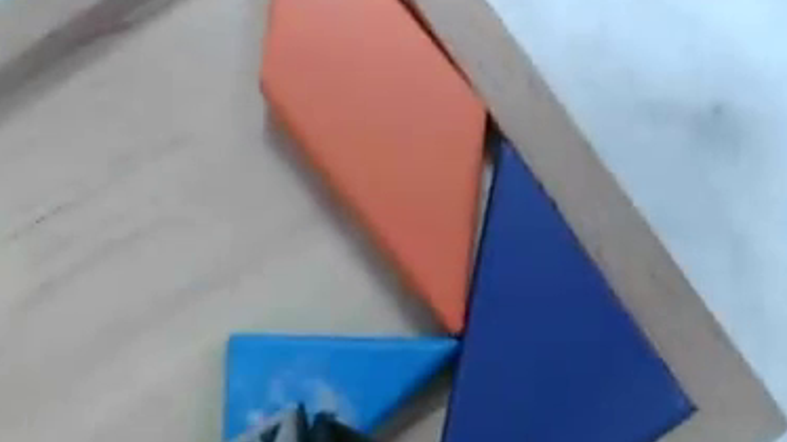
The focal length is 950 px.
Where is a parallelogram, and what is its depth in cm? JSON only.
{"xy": [375, 116], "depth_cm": 14.3}
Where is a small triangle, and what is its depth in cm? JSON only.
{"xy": [323, 379], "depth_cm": 13.9}
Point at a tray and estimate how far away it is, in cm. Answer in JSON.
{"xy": [49, 255], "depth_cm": 15.3}
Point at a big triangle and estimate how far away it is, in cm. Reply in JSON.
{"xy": [554, 337], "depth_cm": 13.8}
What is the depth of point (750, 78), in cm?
15.2
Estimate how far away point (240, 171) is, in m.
0.153
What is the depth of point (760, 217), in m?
0.149
